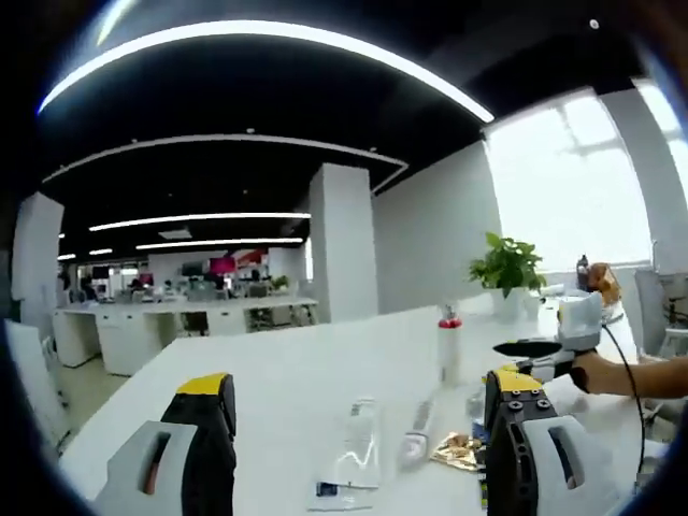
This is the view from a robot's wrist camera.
Pixel x=405, y=101 lies at roughly 1.88 m from the camera.
Seen from the camera, pixel x=320, y=212 lies at a depth of 3.04 m.
Seen from the camera, pixel x=478, y=158 lies at a depth of 2.18 m.
The camera's distance to pixel x=479, y=180 comes out to 2.22 m.
